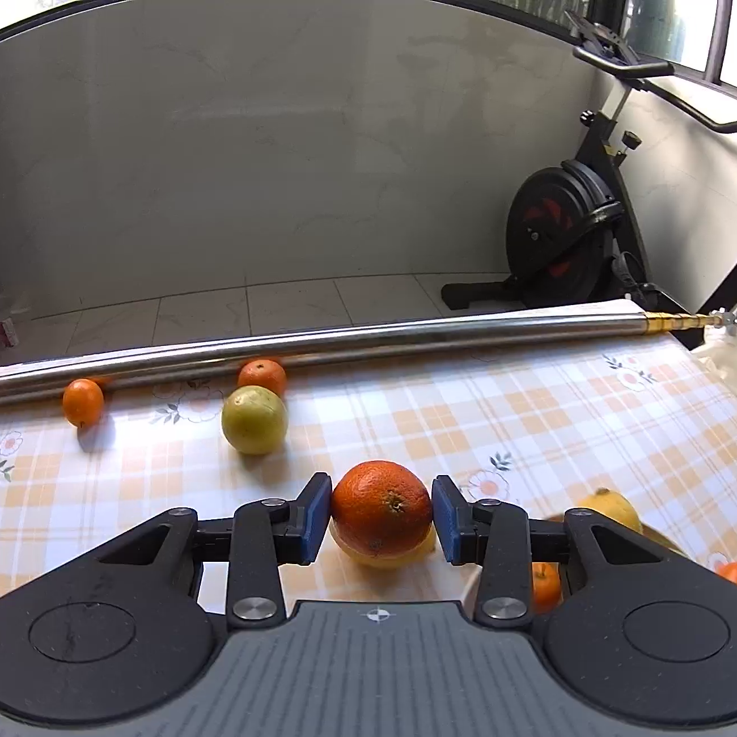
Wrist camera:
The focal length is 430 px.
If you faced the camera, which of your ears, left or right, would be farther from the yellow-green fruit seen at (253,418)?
Left

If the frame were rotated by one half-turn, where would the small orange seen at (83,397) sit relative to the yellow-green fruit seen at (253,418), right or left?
Right

